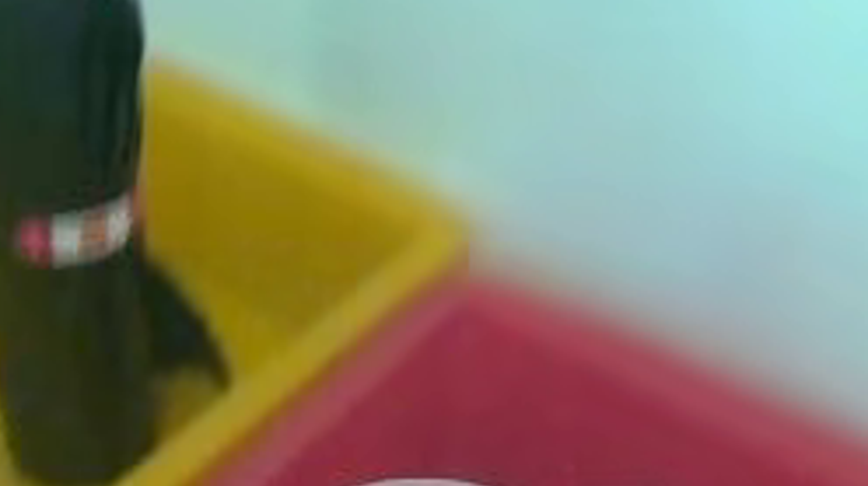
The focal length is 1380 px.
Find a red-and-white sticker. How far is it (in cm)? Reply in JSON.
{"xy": [82, 236], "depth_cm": 33.2}
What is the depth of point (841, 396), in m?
0.34
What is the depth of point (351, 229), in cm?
39.2
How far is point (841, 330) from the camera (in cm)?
33.2
